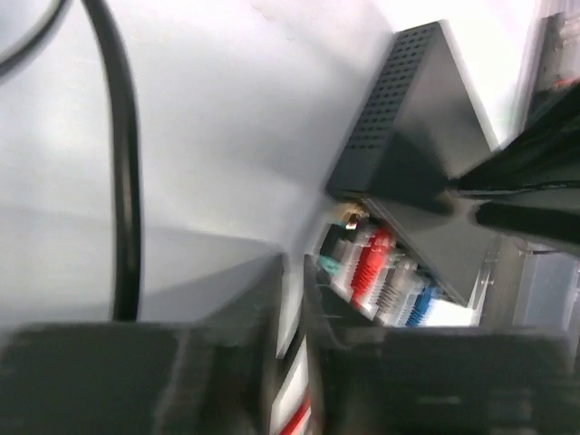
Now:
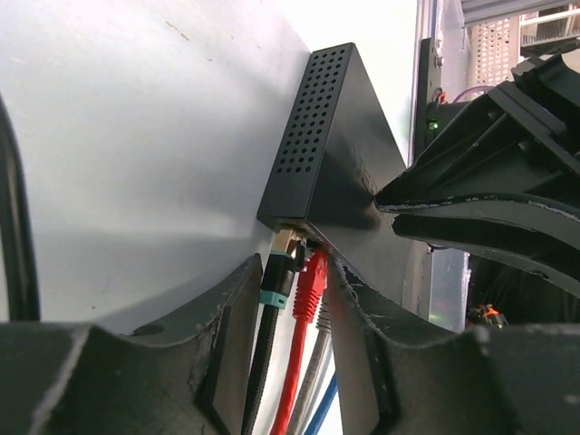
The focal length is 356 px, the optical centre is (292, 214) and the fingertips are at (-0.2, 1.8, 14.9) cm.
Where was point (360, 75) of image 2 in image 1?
[444, 56]
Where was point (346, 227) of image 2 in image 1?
[412, 207]
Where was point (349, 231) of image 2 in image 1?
[415, 213]
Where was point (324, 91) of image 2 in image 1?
[400, 71]
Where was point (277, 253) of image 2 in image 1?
[335, 223]
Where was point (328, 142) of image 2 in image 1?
[398, 122]
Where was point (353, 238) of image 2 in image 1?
[419, 221]
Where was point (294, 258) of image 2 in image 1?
[350, 230]
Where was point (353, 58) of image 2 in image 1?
[438, 38]
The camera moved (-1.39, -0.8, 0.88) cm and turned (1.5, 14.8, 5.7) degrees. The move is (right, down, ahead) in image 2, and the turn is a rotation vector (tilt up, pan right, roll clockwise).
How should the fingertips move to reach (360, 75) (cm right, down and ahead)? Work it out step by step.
Same point in image 1: (444, 56)
Lens distortion: small
Without the rotation = (444, 56) rotated by (-1.5, -14.8, -5.7) degrees = (329, 68)
Parallax in x = 329 − 360 = -31 px
Pixels from centre = 329 − 292 = 37 px
Depth = (focal length × move right − pixels from centre × move ahead) ÷ parallax = (356 × (-1.39) − 37 × 0.88) ÷ (-31) = (-494.84 − 32.56) ÷ (-31) = -527.4 ÷ (-31) = 17.0 cm
Right of the camera = (x − centre x) × depth ÷ focal length = (360 − 292) × 17.0 ÷ 356 = 3.2 cm
Down from the camera = (y − centre y) × depth ÷ focal length = (75 − 214) × 17.0 ÷ 356 = -6.6 cm
Offset = (right, down, depth) − fingertips = (3.2, -6.6, 17.0) − (-0.2, 1.8, 14.9) = (3.4, -8.4, 2.1) cm
Between the fingers? no
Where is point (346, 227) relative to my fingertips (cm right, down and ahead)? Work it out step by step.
Same point in image 1: (412, 207)
Lens distortion: small
Without the rotation = (412, 207) rotated by (-1.5, -14.8, -5.7) degrees = (315, 210)
Parallax in x = 315 − 346 = -31 px
Pixels from centre = 315 − 292 = 23 px
Depth = (focal length × move right − pixels from centre × move ahead) ÷ parallax = (356 × (-1.39) − 23 × 0.88) ÷ (-31) = (-494.84 − 20.24) ÷ (-31) = -515.08 ÷ (-31) = 16.6 cm
Right of the camera = (x − centre x) × depth ÷ focal length = (346 − 292) × 16.6 ÷ 356 = 2.5 cm
Down from the camera = (y − centre y) × depth ÷ focal length = (227 − 214) × 16.6 ÷ 356 = 0.6 cm
Offset = (right, down, depth) − fingertips = (2.5, 0.6, 16.6) − (-0.2, 1.8, 14.9) = (2.7, -1.2, 1.7) cm
Between the fingers? no
